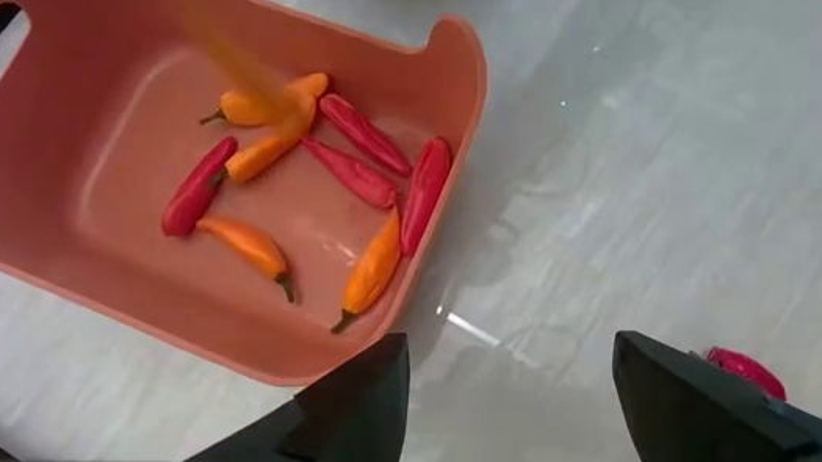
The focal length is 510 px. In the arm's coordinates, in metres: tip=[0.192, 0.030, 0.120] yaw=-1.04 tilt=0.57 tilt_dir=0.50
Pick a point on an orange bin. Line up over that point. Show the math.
Orange bin: at (85, 141)
Going straight down, the gripper lands at: (481, 377)
Error right in the image ≈ -0.196 m
Error up in the image ≈ 0.114 m
Image right, in the arm's axes = (cos(yaw), sin(yaw)) = (cos(-1.04), sin(-1.04)) = (0.506, -0.862)
Image up, in the arm's axes = (-sin(yaw), cos(yaw)) = (0.862, 0.506)
Move = error right × image right + error up × image up = -0.196 × (0.506, -0.862) + 0.114 × (0.862, 0.506) = (-0.001, 0.227) m
New position = tip + move = (0.192, 0.030) + (-0.001, 0.227) = (0.191, 0.257) m
Length of the move = √((-0.001)² + 0.227²) = 0.227 m
Already lined up (within 0.02 m)? 0.227 ≥ 0.02, so no
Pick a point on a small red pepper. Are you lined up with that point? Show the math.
Small red pepper: at (185, 209)
Going straight down, the gripper lands at: (481, 377)
Error right in the image ≈ -0.141 m
Error up in the image ≈ 0.078 m
Image right, in the arm's axes = (cos(yaw), sin(yaw)) = (cos(-1.04), sin(-1.04)) = (0.506, -0.862)
Image up, in the arm's axes = (-sin(yaw), cos(yaw)) = (0.862, 0.506)
Move = error right × image right + error up × image up = -0.141 × (0.506, -0.862) + 0.078 × (0.862, 0.506) = (-0.004, 0.161) m
New position = tip + move = (0.192, 0.030) + (-0.004, 0.161) = (0.188, 0.191) m
Length of the move = √((-0.004)² + 0.161²) = 0.161 m
Lined up (within 0.02 m)? 0.161 ≥ 0.02, so no
